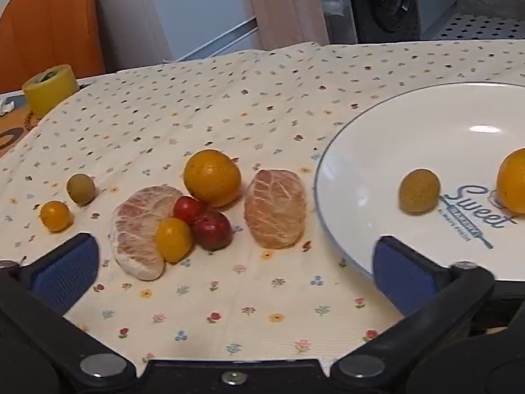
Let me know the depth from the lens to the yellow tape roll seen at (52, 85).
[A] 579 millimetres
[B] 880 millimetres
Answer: [A]
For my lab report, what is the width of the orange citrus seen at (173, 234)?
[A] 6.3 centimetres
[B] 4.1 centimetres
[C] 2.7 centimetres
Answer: [C]
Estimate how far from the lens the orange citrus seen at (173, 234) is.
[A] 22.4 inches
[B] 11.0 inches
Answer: [B]
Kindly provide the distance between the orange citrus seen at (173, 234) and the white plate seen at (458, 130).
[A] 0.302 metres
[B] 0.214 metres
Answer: [B]
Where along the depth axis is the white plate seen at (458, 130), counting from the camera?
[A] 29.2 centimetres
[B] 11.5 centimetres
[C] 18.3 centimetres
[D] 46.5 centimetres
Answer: [A]
